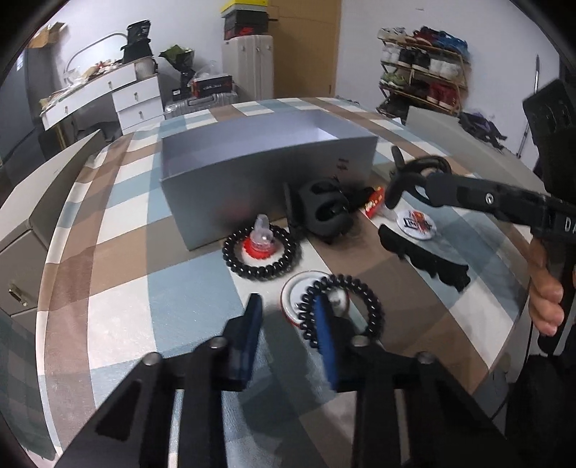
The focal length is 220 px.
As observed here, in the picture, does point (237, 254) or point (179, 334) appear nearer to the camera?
point (179, 334)

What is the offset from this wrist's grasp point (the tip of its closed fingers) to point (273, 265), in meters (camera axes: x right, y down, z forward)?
(-0.009, -0.022, 0.016)

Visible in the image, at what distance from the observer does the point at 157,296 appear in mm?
134

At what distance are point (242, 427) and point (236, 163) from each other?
0.15 m

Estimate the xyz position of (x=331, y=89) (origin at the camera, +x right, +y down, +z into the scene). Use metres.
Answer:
(0.473, -1.745, 1.983)

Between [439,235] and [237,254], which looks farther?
[439,235]

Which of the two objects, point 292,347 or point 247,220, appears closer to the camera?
point 292,347

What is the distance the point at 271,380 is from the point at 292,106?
0.55 metres

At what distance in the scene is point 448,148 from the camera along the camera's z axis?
14.52 inches

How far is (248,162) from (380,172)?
0.618 ft

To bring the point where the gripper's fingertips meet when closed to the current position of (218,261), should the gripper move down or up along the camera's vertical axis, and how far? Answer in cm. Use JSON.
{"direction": "up", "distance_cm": 2.3}

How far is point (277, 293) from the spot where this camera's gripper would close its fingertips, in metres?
0.01

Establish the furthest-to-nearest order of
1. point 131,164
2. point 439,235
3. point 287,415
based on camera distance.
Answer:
1. point 131,164
2. point 439,235
3. point 287,415

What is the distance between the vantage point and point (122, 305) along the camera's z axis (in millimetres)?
125

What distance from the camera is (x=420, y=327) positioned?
0.404 ft

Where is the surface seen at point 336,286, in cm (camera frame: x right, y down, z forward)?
(3.1, 2.6, 14.0)

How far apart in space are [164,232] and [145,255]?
2.8 centimetres

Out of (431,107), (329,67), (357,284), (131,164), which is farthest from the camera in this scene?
(329,67)

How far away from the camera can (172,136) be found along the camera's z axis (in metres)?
0.17

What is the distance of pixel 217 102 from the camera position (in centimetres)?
109.9

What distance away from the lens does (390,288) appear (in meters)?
0.14

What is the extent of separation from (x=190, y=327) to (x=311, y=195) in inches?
4.64

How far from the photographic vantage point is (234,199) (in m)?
0.15

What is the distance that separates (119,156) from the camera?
0.974 feet

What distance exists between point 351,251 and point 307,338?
0.08 m

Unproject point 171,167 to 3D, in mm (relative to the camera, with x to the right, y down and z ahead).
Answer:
(-117, -78, 190)

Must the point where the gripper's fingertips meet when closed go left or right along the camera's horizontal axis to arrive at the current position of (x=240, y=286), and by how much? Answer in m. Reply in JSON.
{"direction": "left", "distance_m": 0.032}
